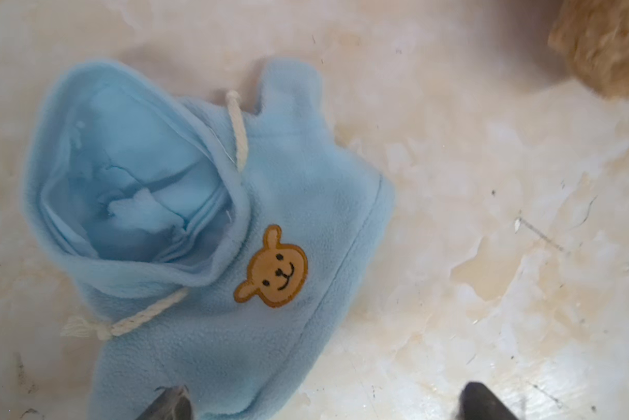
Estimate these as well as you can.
Which way, right or left, would I slide the gripper in a photo edit to move it toward the cream drawstring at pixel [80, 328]?
A: left B: right
=> A
To lose sight of the cream drawstring as quickly as possible by panning, which way should the camera go, left or right?
A: left B: right
=> B
